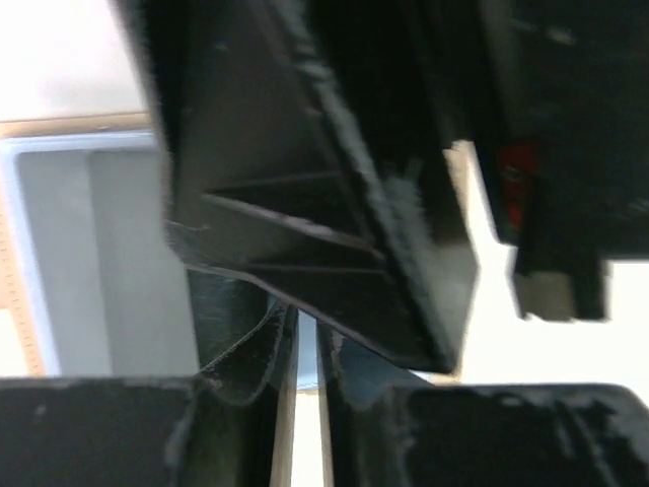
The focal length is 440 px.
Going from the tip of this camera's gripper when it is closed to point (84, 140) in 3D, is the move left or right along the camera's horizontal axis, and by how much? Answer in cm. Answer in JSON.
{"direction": "left", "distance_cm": 7.2}

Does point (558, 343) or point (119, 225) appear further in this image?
point (558, 343)

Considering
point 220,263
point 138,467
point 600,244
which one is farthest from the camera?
point 220,263

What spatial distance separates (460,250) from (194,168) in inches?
1.93

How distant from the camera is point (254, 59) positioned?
0.056 meters

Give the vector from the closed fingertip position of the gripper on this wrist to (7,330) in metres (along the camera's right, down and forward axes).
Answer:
(-0.109, 0.012, 0.005)

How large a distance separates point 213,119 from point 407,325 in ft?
0.144

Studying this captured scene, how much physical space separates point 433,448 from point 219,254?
0.069 metres

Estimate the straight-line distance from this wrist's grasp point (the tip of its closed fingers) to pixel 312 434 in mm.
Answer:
60

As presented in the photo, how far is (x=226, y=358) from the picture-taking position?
8.8cm

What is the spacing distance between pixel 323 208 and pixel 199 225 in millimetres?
36

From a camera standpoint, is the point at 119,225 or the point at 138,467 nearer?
the point at 138,467

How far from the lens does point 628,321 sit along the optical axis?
166mm

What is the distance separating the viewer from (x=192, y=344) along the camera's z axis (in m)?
0.144

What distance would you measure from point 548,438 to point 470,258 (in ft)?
0.151

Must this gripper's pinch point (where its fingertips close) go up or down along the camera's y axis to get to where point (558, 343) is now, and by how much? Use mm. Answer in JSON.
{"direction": "down", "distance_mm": 19}

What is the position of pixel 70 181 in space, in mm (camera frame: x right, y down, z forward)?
(-77, -19, 130)

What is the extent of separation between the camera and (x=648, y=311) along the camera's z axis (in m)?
0.166

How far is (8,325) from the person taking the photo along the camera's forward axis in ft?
0.504

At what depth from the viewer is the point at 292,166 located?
2.56 inches

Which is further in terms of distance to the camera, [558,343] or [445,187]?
[558,343]

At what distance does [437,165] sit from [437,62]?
0.046 feet

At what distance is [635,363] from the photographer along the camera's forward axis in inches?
6.74

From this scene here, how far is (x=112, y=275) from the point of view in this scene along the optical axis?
0.137 metres

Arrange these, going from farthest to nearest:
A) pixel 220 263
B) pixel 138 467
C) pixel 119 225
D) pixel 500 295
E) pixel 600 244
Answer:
pixel 500 295 → pixel 119 225 → pixel 220 263 → pixel 600 244 → pixel 138 467

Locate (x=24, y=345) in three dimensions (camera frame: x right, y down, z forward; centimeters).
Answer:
(-11.0, 3.7, 15.6)

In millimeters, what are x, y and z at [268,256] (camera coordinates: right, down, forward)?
(-11, 2, 82)
